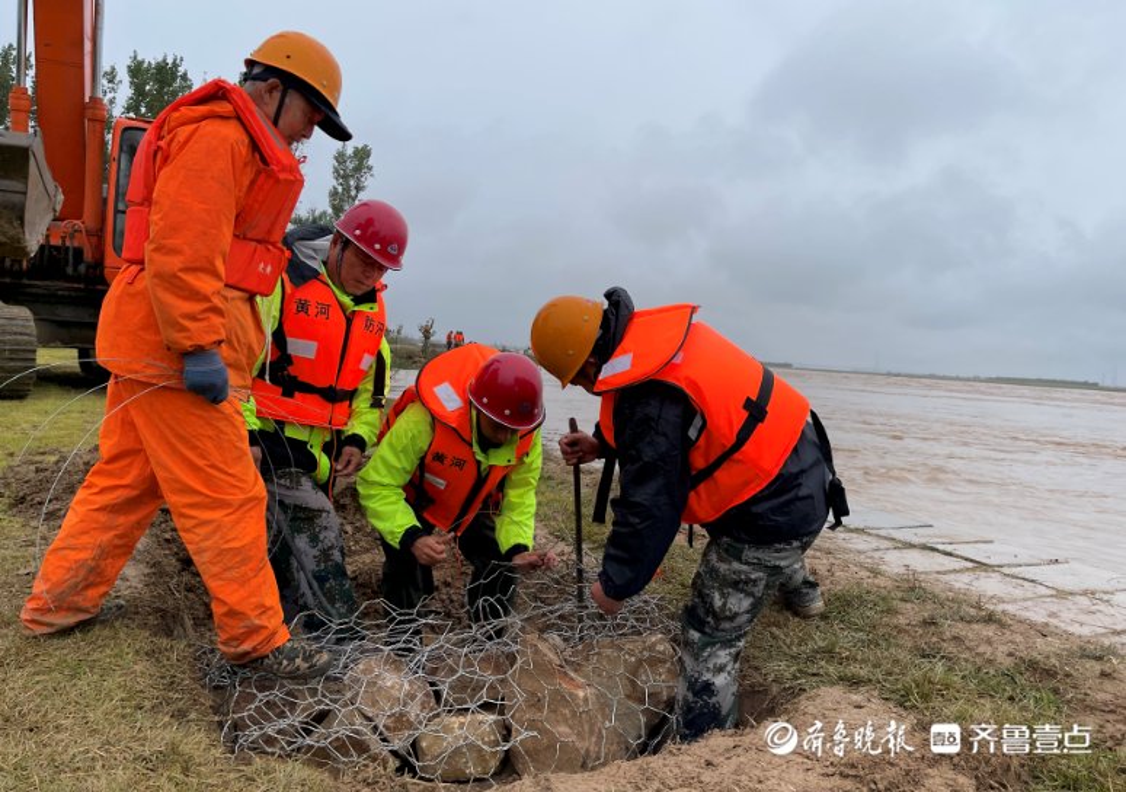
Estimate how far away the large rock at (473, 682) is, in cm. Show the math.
Edge pixels: (424, 669), (510, 669)
Actual size ≈ 34.4 cm
Size in the image = 510 - 424 = 86 px
Focal length ≈ 800 px
Depth = focal length × actual size / size in the image = 800 × 34.4 / 86 = 320.0 cm
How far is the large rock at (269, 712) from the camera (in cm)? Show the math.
Edge pixels: (220, 708), (331, 708)
Actual size ≈ 39.6 cm
Size in the image = 331 - 220 = 111 px
Depth = focal length × actual size / size in the image = 800 × 39.6 / 111 = 285.4 cm
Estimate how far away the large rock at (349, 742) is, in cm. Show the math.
Edge pixels: (300, 752), (391, 752)
Actual size ≈ 31.5 cm
Size in the image = 391 - 300 = 91 px
Depth = focal length × actual size / size in the image = 800 × 31.5 / 91 = 276.9 cm
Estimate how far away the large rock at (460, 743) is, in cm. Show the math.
Edge pixels: (414, 747), (506, 747)
Actual size ≈ 32.5 cm
Size in the image = 506 - 414 = 92 px
Depth = focal length × actual size / size in the image = 800 × 32.5 / 92 = 282.6 cm
